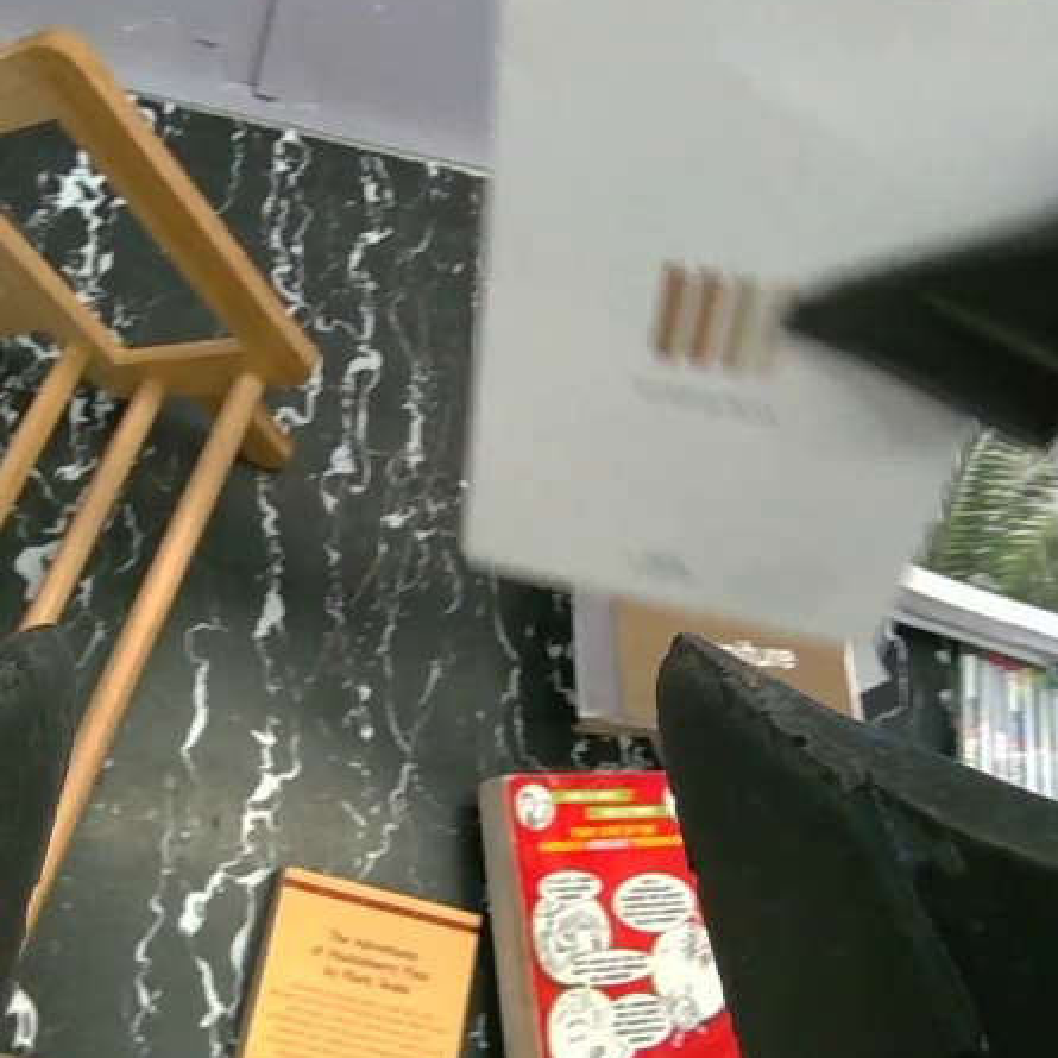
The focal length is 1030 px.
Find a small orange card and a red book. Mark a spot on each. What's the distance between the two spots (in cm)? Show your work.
Small orange card: pixel (360, 992), depth ≈ 49.7 cm
Red book: pixel (612, 1011), depth ≈ 50.5 cm
Gap across the image ≈ 12.5 cm
Depth gap = 50.5 − 49.7 = 0.8 cm
Total distance = √(gap across the image² + depth gap²) = √(12.5² + 0.8²) = 12.5 cm
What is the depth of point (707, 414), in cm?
33.2
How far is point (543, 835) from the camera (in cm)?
52.8
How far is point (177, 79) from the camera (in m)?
0.699
